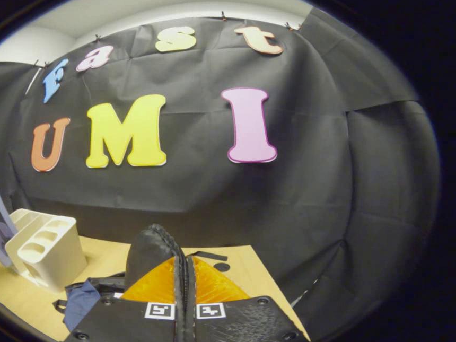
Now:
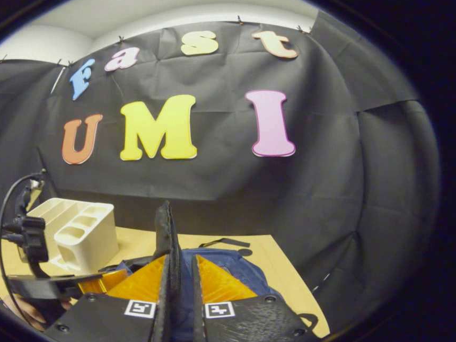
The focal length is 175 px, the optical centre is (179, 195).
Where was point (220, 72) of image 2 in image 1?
[196, 70]
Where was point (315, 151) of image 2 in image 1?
[299, 155]
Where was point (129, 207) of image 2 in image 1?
[97, 218]
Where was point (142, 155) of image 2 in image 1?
[109, 162]
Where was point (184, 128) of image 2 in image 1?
[152, 131]
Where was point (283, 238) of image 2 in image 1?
[264, 249]
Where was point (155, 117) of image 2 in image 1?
[121, 120]
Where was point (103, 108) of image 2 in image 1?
[71, 111]
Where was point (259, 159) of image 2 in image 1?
[235, 166]
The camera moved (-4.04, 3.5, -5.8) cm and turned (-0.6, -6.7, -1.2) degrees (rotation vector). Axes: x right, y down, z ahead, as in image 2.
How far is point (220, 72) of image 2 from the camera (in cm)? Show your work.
Match in image 1: (196, 70)
Lens distortion: too large to triangulate
Depth by eye ≈ 54.3 cm
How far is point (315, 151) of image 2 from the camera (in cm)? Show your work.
Match in image 1: (299, 155)
Lens distortion: too large to triangulate
Depth by eye ≈ 47.9 cm
